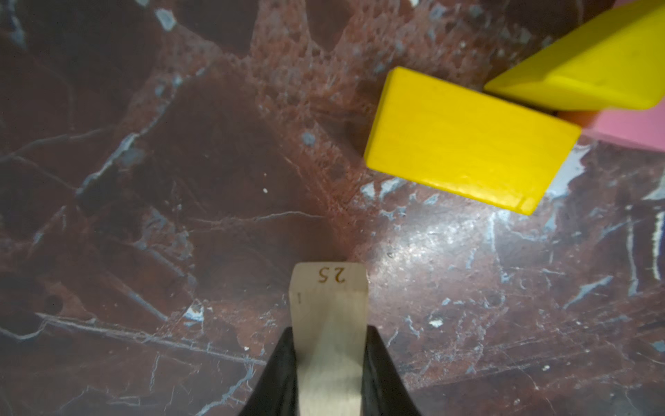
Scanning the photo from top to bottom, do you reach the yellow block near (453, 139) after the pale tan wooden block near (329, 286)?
no
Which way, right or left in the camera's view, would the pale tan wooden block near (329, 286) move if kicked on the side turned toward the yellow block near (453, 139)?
left
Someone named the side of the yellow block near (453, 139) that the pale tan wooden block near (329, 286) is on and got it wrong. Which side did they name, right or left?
right
